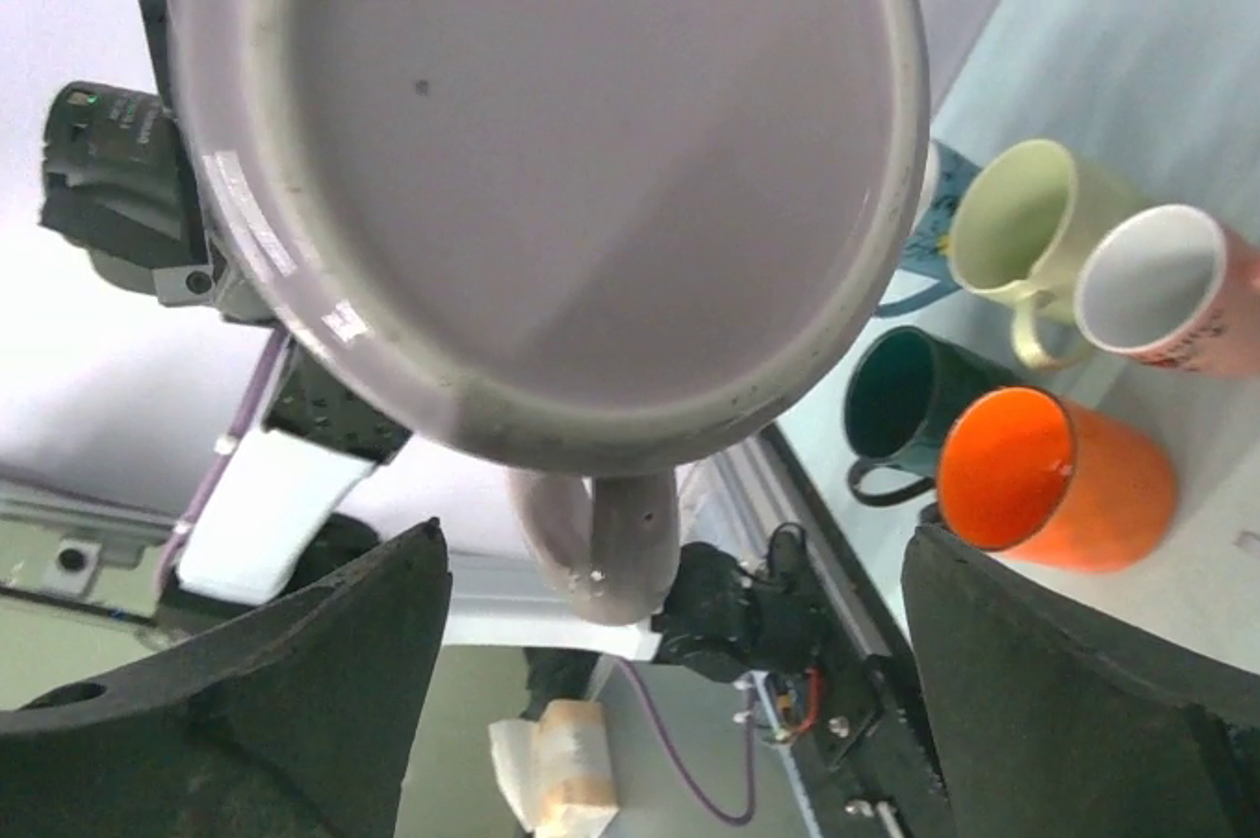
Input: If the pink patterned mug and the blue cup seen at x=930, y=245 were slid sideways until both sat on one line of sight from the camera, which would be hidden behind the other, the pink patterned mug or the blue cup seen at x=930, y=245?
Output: the blue cup
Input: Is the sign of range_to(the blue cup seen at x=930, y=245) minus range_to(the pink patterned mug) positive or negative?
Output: positive
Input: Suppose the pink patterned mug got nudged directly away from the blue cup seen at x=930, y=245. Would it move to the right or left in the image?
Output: right
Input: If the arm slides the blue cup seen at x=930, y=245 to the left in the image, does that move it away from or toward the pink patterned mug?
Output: away from
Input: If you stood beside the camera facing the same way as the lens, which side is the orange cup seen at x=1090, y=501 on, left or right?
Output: right
